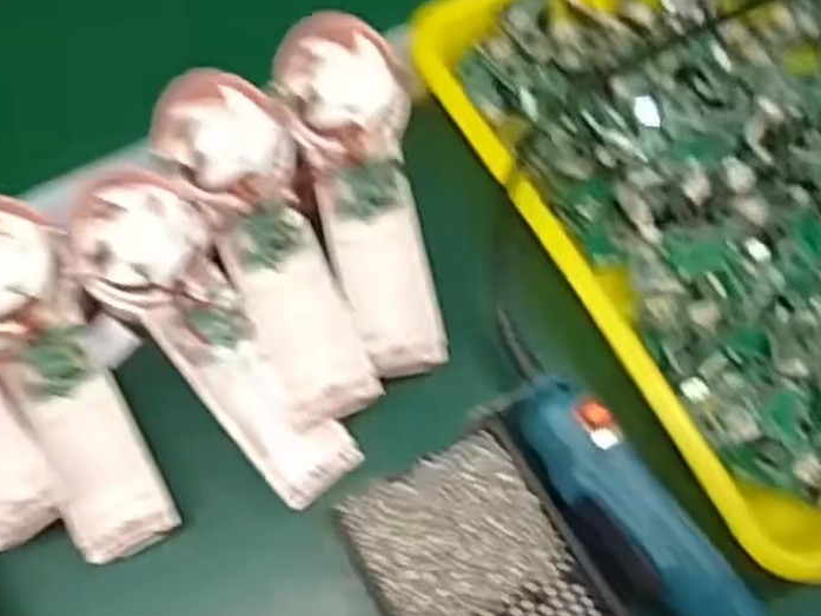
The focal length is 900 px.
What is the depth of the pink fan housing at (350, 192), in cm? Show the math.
Opposite edges: (317, 12), (432, 367)
Actual size ≈ 18.1 cm
Size in pixels = √((432 - 317)² + (367 - 12)²) = 373 px
Depth = focal length × actual size / size in pixels = 900 × 18.1 / 373 = 43.7 cm
